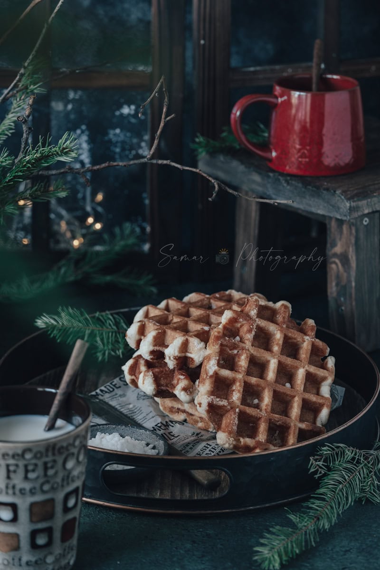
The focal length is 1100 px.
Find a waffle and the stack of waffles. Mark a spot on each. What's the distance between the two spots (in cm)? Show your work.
Waffle: pixel (192, 325), depth ≈ 83.4 cm
Stack of waffles: pixel (233, 368), depth ≈ 79.2 cm
Gap across the image ≈ 4.2 cm
Depth gap = 83.4 − 79.2 = 4.2 cm
Straight-line distance = √(gap across the image² + depth gap²) = √(4.2² + 4.2²) = 5.9 cm
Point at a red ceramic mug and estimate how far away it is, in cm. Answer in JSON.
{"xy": [309, 125], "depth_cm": 89.5}
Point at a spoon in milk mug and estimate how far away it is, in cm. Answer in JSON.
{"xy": [66, 382], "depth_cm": 67.4}
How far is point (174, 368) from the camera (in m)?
0.805
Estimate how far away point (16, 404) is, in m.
0.690
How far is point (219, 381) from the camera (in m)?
0.779
